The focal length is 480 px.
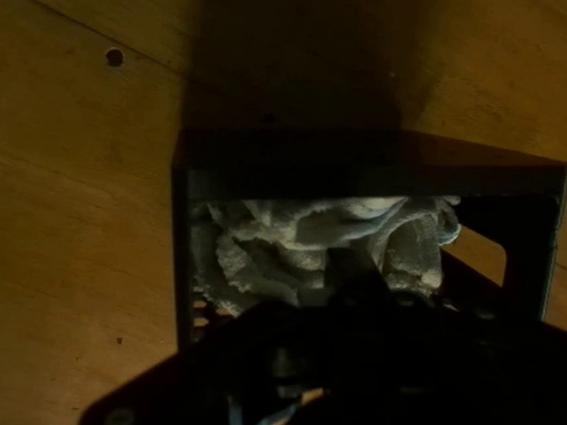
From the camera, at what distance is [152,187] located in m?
0.278

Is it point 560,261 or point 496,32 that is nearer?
point 496,32

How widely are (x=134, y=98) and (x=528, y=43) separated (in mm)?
234

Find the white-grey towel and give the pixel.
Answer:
[266,265]

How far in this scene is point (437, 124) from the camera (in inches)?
11.77

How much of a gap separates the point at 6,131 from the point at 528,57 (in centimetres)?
30.5

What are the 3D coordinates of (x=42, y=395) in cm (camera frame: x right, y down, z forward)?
(-15.2, 11.5, 29.6)

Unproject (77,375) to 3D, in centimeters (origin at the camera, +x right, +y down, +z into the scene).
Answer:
(-13.0, 10.3, 29.7)

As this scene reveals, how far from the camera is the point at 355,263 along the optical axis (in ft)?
0.505

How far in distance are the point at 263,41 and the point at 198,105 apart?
0.051 metres

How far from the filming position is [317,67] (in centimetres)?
27.7

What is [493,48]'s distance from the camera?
0.960 feet

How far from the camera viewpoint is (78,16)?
0.816 feet

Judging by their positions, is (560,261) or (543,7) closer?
(543,7)

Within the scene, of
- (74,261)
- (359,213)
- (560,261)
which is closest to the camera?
(359,213)

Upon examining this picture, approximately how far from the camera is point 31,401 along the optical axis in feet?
0.970

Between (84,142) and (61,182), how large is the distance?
2.7 cm

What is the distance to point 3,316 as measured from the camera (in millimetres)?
280
